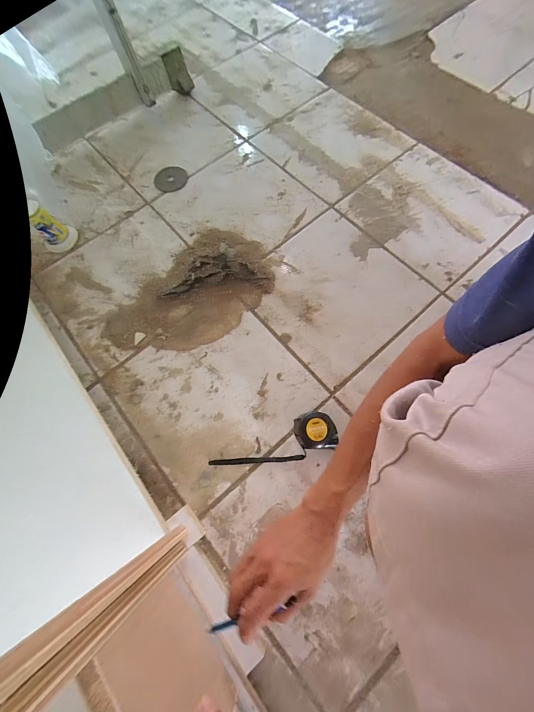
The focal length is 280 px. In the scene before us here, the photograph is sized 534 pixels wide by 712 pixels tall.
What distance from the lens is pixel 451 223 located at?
23.51 inches

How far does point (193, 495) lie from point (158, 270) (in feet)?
1.45

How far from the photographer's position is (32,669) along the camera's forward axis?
0.16 metres

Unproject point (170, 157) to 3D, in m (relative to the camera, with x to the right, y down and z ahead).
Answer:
(-0.244, -0.499, 0.704)

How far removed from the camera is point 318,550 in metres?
0.31

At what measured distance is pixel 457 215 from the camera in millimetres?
600

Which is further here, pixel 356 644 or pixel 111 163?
pixel 111 163

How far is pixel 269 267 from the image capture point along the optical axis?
1.903 ft

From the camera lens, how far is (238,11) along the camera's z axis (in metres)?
0.94

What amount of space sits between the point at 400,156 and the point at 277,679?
39.28 inches

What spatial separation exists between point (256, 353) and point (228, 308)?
112 millimetres

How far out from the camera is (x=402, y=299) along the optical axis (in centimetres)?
54.4

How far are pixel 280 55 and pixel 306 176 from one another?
0.48 meters

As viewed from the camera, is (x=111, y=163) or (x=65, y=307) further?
(x=111, y=163)

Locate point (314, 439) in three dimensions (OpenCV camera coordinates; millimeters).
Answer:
(73, 129, 429)

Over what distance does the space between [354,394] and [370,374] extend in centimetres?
4.7

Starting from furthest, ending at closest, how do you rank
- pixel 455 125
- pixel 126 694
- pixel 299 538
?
pixel 455 125
pixel 299 538
pixel 126 694

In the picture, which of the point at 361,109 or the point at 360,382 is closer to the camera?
the point at 360,382

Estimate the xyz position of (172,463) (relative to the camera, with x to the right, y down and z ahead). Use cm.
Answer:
(-15.6, 17.8, 46.2)

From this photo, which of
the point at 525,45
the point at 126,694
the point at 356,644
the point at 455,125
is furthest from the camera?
the point at 525,45

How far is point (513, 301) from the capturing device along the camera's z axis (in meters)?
0.22

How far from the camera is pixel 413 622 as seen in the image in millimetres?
97

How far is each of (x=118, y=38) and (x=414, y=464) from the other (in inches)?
39.56
